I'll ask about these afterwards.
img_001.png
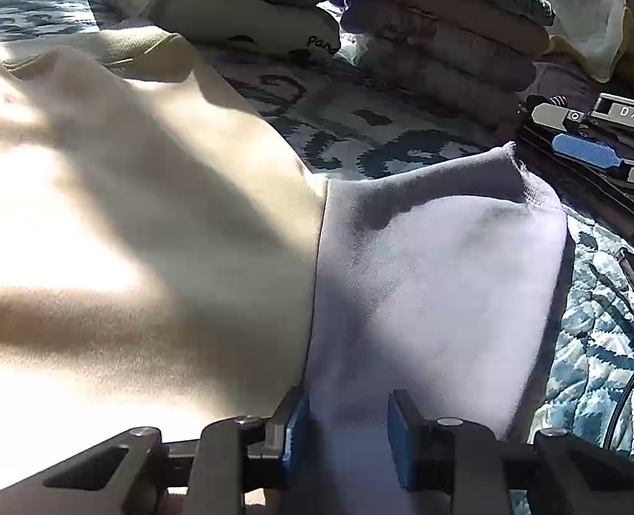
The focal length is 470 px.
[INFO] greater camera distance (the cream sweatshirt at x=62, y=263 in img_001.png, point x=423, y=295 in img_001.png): Point x=423, y=295 in img_001.png.
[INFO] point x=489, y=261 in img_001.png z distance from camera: 25.9 cm.
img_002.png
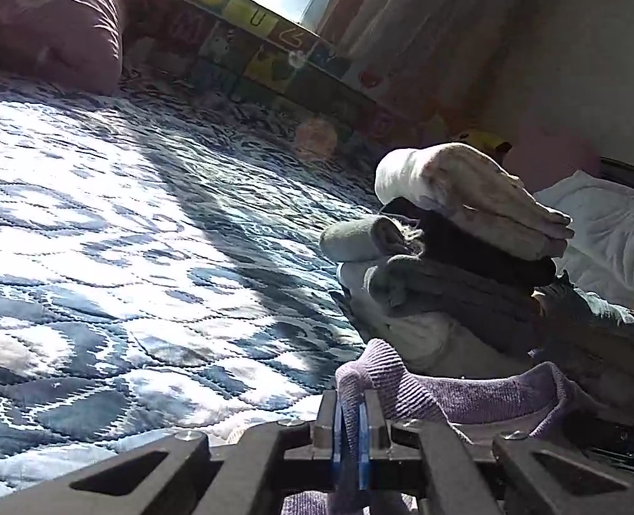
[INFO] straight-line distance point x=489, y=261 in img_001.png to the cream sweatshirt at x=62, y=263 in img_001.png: 21.8 cm.
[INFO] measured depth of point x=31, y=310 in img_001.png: 13.3 cm.
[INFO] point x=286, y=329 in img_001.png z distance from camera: 17.1 cm.
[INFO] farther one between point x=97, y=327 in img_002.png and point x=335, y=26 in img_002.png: Point x=335, y=26 in img_002.png.
